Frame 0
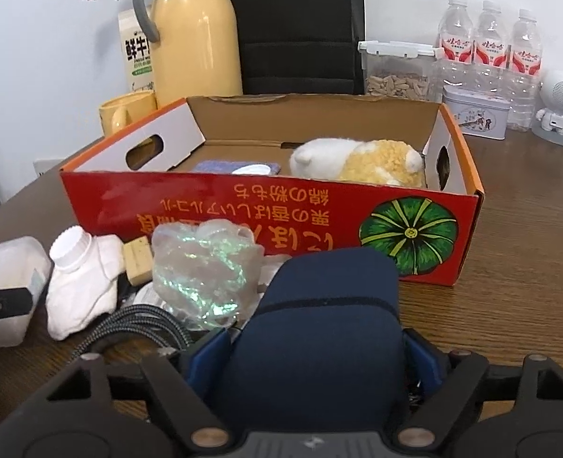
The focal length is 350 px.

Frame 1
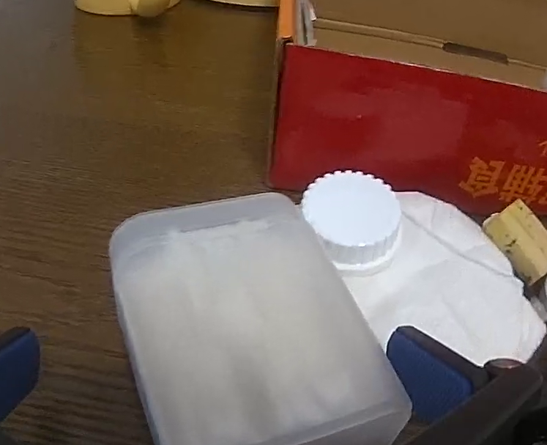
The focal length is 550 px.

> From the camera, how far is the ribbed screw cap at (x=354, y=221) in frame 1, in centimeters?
19.3
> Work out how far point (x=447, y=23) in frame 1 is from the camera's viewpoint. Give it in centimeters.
40.4
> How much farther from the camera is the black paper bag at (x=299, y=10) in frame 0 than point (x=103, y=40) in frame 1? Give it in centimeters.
12.1
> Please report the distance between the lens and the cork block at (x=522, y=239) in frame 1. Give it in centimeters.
20.3
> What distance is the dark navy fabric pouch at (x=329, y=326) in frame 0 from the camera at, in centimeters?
12.1
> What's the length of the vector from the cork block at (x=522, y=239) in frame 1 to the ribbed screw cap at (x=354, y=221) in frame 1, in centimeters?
7.3
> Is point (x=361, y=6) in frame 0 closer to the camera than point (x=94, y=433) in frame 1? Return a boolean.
False
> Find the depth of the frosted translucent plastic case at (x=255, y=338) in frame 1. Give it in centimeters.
13.6
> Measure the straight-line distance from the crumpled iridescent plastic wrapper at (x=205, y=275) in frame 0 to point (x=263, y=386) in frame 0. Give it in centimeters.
7.7
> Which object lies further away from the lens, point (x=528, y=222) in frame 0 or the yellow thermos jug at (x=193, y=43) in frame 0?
yellow thermos jug at (x=193, y=43) in frame 0
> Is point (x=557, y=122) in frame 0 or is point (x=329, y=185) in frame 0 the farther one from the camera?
point (x=557, y=122) in frame 0
